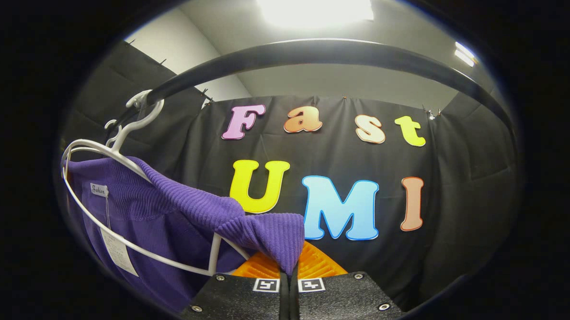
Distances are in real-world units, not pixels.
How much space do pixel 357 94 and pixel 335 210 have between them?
2.289 metres

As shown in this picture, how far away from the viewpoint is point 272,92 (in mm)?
2413

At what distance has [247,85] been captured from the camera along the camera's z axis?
2.266 meters

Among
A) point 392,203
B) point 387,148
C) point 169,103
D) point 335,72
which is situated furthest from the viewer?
point 335,72

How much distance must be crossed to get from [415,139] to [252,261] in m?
1.030

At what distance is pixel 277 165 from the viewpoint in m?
0.798

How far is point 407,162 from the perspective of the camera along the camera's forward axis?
633mm

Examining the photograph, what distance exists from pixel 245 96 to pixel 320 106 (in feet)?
5.935

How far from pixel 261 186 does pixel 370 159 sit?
1.878ft

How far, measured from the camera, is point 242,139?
0.938 meters

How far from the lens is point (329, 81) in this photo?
1.957 m

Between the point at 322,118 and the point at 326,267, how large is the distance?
0.913 meters

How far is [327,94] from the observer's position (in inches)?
89.17

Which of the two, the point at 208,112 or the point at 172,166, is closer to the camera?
the point at 172,166

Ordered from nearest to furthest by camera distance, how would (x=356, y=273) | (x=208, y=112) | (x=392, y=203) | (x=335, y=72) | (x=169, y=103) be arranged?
(x=356, y=273) < (x=392, y=203) < (x=169, y=103) < (x=208, y=112) < (x=335, y=72)

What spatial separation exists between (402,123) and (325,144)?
565 millimetres

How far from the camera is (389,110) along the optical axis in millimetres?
824

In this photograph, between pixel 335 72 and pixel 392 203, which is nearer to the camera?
pixel 392 203

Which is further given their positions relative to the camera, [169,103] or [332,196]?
[169,103]

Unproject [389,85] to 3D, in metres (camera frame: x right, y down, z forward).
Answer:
(1.540, -1.299, 1.637)

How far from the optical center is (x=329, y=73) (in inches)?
70.63

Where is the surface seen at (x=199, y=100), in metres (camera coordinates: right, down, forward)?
(-0.771, -0.622, 1.149)

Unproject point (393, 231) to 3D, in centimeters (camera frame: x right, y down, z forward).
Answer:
(48.9, 36.2, 49.5)
